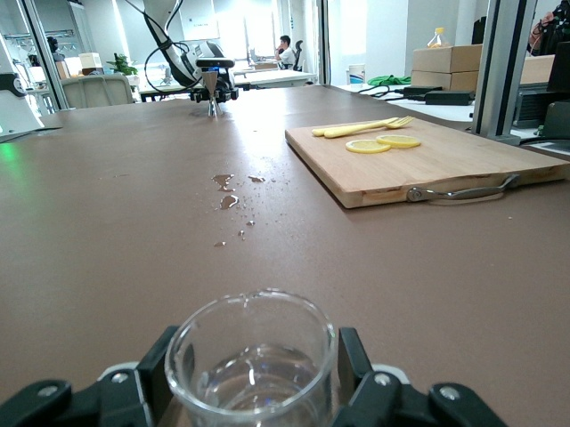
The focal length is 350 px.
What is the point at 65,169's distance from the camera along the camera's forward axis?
1.788 ft

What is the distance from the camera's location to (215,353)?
12.6 cm

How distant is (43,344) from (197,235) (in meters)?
0.14

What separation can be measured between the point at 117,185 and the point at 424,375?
42.1 centimetres

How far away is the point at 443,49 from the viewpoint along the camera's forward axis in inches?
38.81

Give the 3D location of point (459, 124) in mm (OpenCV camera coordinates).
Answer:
(301, -158, 599)

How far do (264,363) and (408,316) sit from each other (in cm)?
9.3

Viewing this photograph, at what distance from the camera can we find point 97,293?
230mm

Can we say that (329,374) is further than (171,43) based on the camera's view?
No

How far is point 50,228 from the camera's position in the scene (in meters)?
0.34

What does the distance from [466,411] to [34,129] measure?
111.3cm

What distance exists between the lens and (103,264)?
264 millimetres

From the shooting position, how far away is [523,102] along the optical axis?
56.6 centimetres

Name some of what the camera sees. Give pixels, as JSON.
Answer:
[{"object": "glass cup", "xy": [252, 365]}]

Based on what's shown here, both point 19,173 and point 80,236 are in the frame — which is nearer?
point 80,236

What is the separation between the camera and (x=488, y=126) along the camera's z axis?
0.49 metres

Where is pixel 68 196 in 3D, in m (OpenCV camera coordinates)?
(-0.271, -0.023, 0.423)

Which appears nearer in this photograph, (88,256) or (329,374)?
(329,374)
